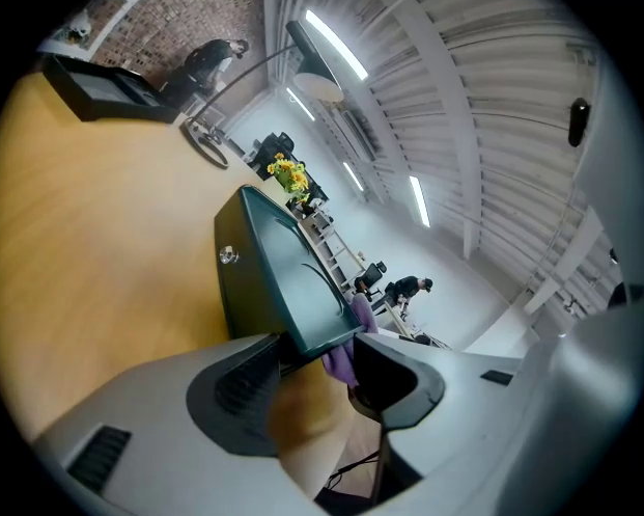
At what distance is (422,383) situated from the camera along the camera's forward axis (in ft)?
0.136

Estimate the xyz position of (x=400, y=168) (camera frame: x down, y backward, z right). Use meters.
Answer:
(-1.957, -2.956, 1.737)

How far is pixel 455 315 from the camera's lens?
241.3 centimetres

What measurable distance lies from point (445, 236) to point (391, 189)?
209.2 cm

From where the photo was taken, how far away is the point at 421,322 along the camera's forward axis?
2778 mm

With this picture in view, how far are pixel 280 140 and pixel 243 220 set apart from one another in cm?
214.4

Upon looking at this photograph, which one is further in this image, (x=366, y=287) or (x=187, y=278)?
(x=366, y=287)

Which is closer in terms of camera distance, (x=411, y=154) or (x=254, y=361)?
(x=254, y=361)

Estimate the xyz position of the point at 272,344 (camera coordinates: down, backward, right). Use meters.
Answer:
(0.049, -0.081, -0.028)

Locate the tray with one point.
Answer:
[286, 269]

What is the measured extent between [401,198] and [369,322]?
494.5 centimetres

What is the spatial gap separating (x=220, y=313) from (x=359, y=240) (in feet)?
15.999

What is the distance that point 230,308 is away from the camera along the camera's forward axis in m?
0.142

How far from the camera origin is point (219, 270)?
0.559 ft

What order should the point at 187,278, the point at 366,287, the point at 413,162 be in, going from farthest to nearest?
1. the point at 366,287
2. the point at 413,162
3. the point at 187,278

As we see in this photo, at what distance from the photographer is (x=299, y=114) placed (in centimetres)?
349.9

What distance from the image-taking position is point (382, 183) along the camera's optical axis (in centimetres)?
448.3

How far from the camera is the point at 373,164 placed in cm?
404.1
